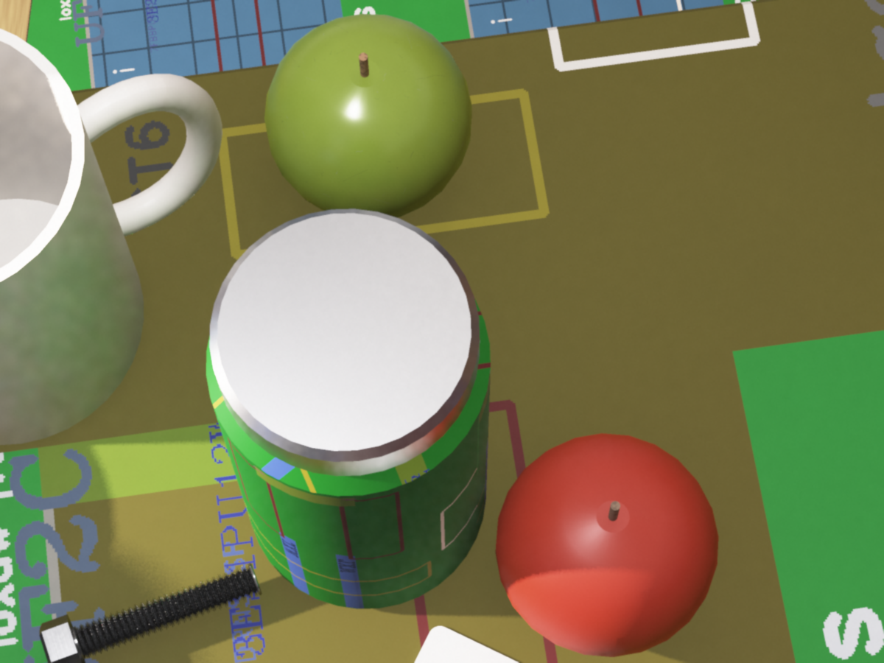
Report the depth value at the mug at column 83, row 247. (Unit: millimetres)
Answer: about 573 mm
what is distance of the surface at column 158, row 115 to the camera
(Unit: millimetres)
Answer: about 686 mm
Measure the bolt at column 146, row 619 to the mug at column 83, row 247, straight line. (Unit: millimetres)
Answer: about 112 mm
